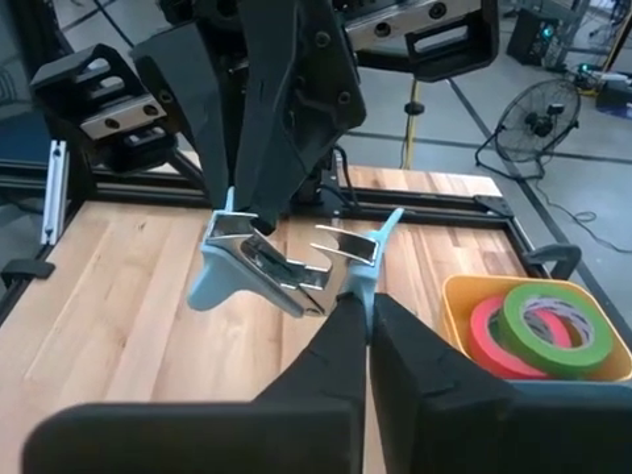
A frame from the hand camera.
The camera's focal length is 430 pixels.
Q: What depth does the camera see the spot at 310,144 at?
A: 6.3 in.
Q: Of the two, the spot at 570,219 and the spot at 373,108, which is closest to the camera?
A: The spot at 570,219.
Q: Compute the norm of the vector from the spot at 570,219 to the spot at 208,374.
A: 97.4 in.
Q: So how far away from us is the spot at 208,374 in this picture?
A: 19.3 in.
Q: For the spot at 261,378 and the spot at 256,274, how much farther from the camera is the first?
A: 14.6 in.
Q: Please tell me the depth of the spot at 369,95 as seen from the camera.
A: 138.8 in.
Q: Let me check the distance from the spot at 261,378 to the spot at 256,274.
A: 15.9 in.
